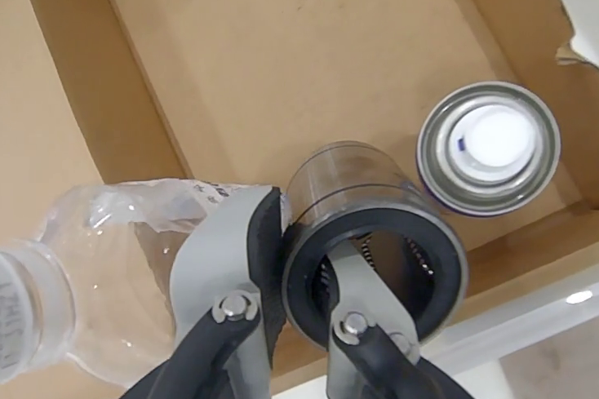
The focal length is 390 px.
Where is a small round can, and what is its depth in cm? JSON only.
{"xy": [490, 142], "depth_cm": 10.6}
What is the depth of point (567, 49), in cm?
15.0
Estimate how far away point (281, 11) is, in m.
0.240
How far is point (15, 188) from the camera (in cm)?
24.9
